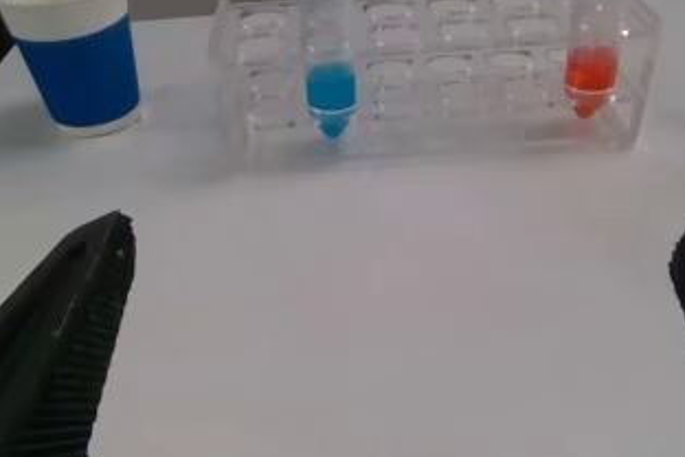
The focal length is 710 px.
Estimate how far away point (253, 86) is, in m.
0.393
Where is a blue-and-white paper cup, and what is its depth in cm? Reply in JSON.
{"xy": [64, 3], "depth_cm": 39.3}
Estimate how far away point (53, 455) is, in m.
0.086
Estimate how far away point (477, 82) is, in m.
0.394
